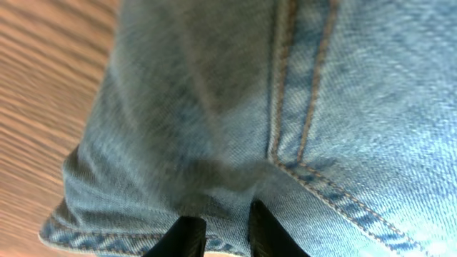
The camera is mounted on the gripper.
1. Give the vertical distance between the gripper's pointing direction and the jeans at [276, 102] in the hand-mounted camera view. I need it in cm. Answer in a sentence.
In the gripper frame, the vertical correction needed to align with the jeans is 4.6 centimetres up.
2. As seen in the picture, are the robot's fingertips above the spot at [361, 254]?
Yes.
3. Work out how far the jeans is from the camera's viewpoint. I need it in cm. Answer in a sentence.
The scene depth at the jeans is 7.8 centimetres.
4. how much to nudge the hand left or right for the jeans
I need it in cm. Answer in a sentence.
Laterally, the jeans lie away from the gripper tips by 1.7 centimetres right.
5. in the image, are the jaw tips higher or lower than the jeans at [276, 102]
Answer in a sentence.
In the image, the jaw tips appear lower than the jeans at [276, 102].
